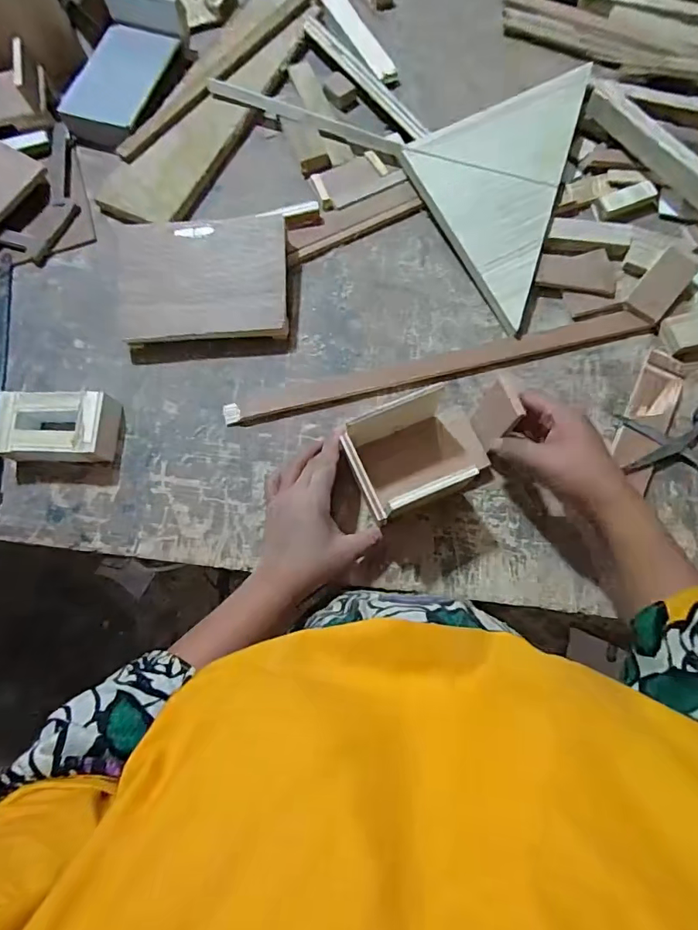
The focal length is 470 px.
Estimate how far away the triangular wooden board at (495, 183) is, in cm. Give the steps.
Edge pixels: (582, 65), (507, 333)
Real size ≈ 31.4 cm
Size in the image = √((582 − 507)² + (333 − 65)²) = 278 px
Distance from the camera = focal length × real size / size in the image = 470 × 31.4 / 278 = 53.1 cm
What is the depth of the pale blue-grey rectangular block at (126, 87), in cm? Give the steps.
Edge pixels: (155, 33), (82, 143)
Real size ≈ 16.3 cm
Size in the image = √((155 − 82)² + (143 − 33)²) = 132 px
Distance from the camera = focal length × real size / size in the image = 470 × 16.3 / 132 = 58.0 cm
